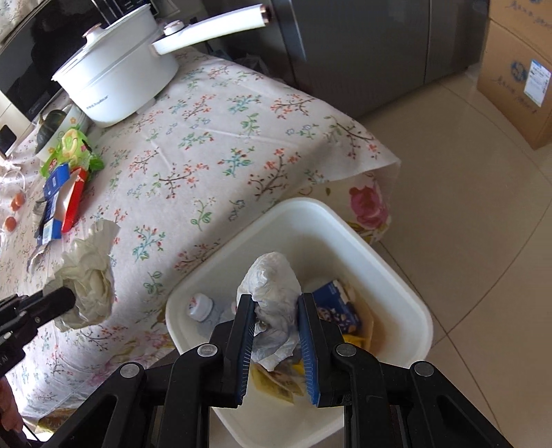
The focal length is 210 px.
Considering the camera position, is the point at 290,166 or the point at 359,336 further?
the point at 359,336

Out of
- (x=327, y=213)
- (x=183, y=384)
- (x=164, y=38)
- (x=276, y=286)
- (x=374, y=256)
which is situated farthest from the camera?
(x=164, y=38)

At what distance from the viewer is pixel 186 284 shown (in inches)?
10.35

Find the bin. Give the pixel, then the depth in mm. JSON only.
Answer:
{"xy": [345, 234], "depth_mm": 248}

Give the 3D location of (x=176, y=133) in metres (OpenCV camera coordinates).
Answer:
(-0.147, -0.143, 0.321)

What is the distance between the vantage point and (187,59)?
1.441ft

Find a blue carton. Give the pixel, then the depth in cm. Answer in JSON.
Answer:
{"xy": [339, 306], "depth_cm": 36.3}

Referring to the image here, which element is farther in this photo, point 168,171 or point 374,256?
point 168,171

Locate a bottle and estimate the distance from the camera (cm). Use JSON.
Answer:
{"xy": [199, 305], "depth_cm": 26.5}

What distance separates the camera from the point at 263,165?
24.5 centimetres

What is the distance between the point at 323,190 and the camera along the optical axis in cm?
29.1

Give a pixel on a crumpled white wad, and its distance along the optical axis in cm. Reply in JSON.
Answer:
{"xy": [272, 282], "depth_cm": 10.8}

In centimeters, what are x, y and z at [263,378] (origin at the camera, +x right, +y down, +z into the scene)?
(-1.8, 21.4, 30.4)

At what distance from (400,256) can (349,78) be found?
41.4cm

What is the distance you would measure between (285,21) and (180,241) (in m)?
0.437

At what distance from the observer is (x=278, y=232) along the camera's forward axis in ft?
0.976

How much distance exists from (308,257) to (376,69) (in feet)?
1.645

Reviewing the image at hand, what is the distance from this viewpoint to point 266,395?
0.281m

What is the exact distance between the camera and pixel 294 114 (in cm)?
27.0

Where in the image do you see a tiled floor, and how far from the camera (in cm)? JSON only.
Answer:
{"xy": [465, 206], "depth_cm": 45.3}

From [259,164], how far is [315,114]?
0.095 m

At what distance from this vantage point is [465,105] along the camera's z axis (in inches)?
22.43
